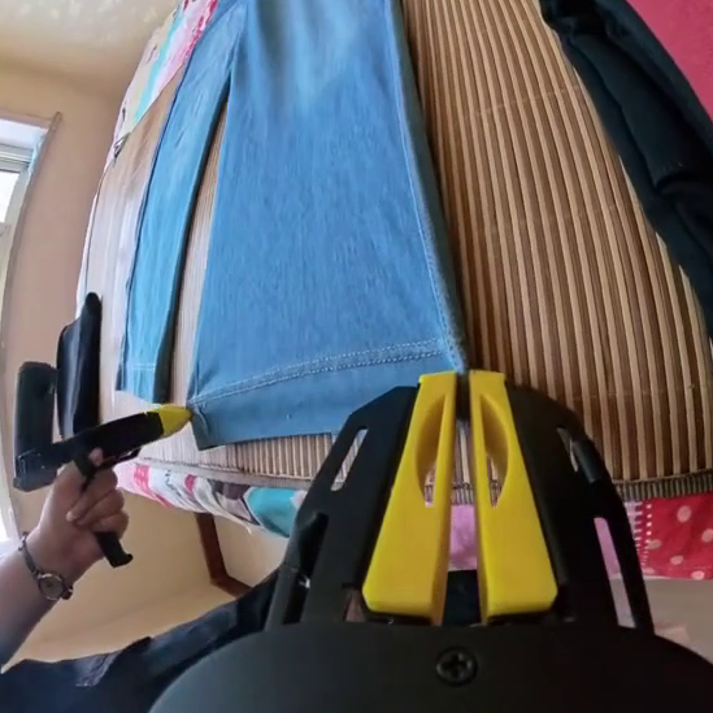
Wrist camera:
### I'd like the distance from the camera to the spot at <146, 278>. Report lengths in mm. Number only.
520

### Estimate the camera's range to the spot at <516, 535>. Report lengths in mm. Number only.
62

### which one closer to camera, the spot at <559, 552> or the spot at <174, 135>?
spot at <559, 552>

